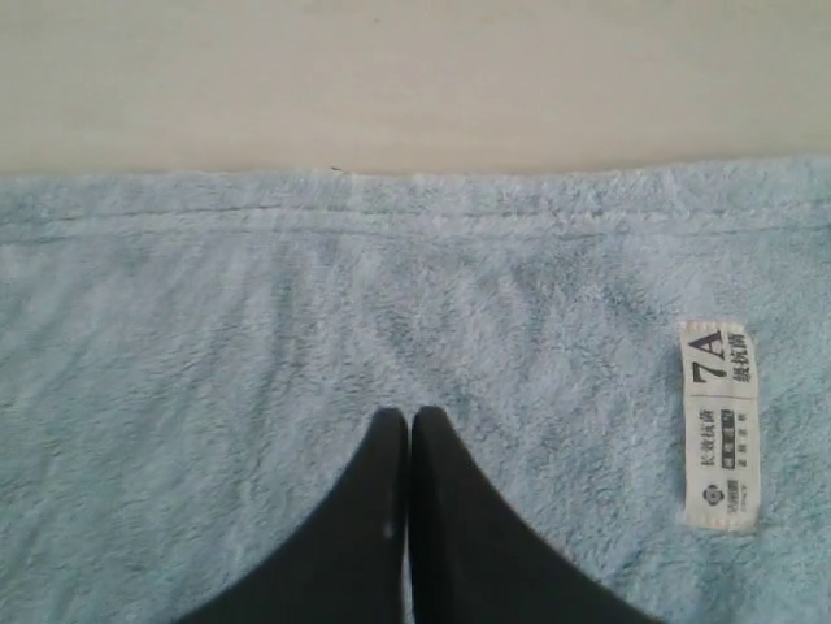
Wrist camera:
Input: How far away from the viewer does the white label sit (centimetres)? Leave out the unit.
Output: 18.7
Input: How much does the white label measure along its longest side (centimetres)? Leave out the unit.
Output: 5.9
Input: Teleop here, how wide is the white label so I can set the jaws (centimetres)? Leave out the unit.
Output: 2.1
